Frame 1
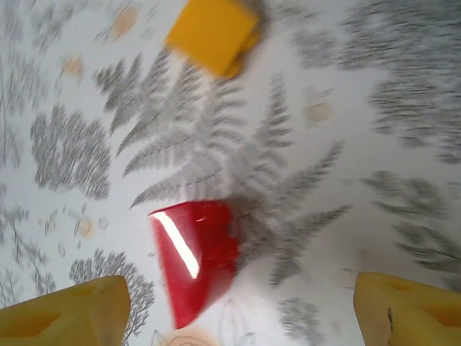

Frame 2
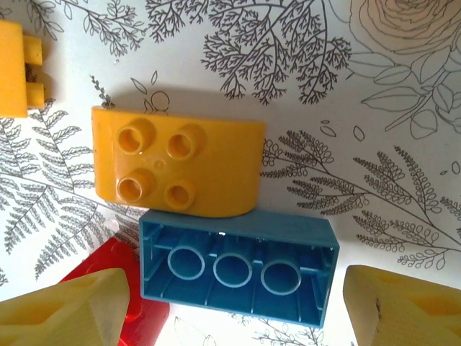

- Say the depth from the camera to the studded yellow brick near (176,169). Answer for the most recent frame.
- ~0.089 metres.
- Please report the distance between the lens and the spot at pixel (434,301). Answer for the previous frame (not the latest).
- ~0.070 metres.
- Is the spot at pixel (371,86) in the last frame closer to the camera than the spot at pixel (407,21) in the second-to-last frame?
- Yes.
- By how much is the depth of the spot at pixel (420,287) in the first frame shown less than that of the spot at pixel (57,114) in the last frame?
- 0.036 metres.
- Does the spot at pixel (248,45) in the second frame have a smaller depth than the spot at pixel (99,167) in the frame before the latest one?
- Yes.
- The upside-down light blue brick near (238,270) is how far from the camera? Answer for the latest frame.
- ~0.096 metres.
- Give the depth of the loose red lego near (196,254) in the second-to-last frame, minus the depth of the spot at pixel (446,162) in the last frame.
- 0.024 metres.
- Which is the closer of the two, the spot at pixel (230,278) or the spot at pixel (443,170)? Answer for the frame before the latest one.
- The spot at pixel (443,170).
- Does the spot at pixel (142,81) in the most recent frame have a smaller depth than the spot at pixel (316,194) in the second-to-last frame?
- Yes.
